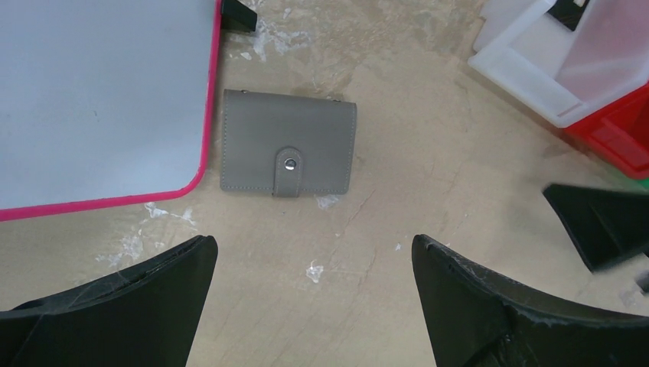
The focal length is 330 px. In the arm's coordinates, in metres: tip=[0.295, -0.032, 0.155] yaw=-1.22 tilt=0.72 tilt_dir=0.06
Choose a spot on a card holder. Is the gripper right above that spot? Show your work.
Card holder: pixel (289, 134)
Going straight down, the gripper lands at: (281, 195)
Error right in the image: about 0.006 m
Error up in the image: about 0.049 m
Image right, in the arm's axes = (cos(yaw), sin(yaw)) = (cos(-1.22), sin(-1.22)) = (0.344, -0.939)
Image up, in the arm's axes = (-sin(yaw), cos(yaw)) = (0.939, 0.344)
Move = error right * image right + error up * image up = 0.006 * (0.344, -0.939) + 0.049 * (0.939, 0.344) = (0.048, 0.011) m
Goal = tip + move = (0.295, -0.032) + (0.048, 0.011) = (0.343, -0.021) m
Distance to move = sqrt(0.048^2 + 0.011^2) = 0.049 m
Lined up (within 0.02 m)? 0.049 >= 0.02, so no
